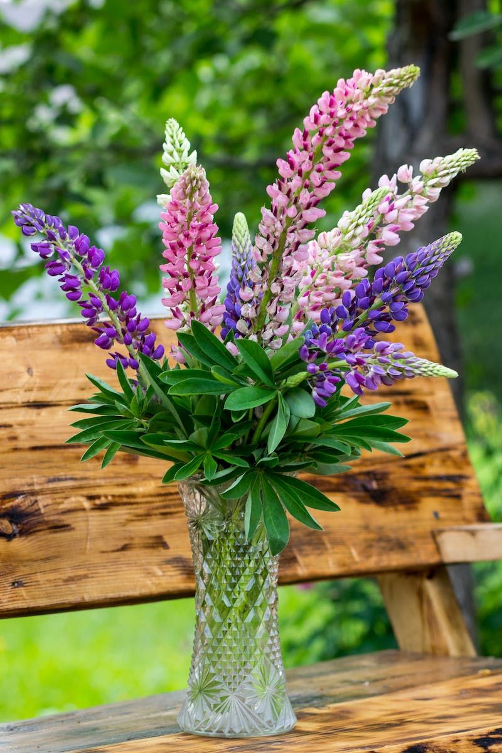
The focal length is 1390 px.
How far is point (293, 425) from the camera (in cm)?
132.2
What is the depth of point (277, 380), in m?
1.322
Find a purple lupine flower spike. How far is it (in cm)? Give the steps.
Pixel: (369, 323)
Edges: (314, 398), (452, 233)
Size in the image = √((452 − 314)² + (398 − 233)²) = 215 px
Actual size ≈ 20.4 cm
Depth = focal length × actual size ÷ size in the image = 1390 × 20.4 ÷ 215 = 131.9 cm
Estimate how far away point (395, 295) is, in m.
1.313
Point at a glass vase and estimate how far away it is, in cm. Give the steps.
Pixel: (232, 624)
Edges: (218, 486), (243, 735)
Size in the image = √((243 − 218)² + (735 − 486)²) = 250 px
Actual size ≈ 24.9 cm
Depth = focal length × actual size ÷ size in the image = 1390 × 24.9 ÷ 250 = 138.4 cm
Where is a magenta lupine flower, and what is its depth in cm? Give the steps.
Pixel: (312, 187)
Edges: (253, 325), (366, 72)
Size in the image = √((366 − 253)² + (325 − 72)²) = 277 px
Actual size ≈ 25.8 cm
Depth = focal length × actual size ÷ size in the image = 1390 × 25.8 ÷ 277 = 129.5 cm
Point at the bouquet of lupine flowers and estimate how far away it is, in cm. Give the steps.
Pixel: (265, 317)
Edges: (163, 479), (415, 69)
Size in the image = √((415 − 163)² + (479 − 69)²) = 481 px
Actual size ≈ 45.9 cm
Depth = focal length × actual size ÷ size in the image = 1390 × 45.9 ÷ 481 = 132.6 cm
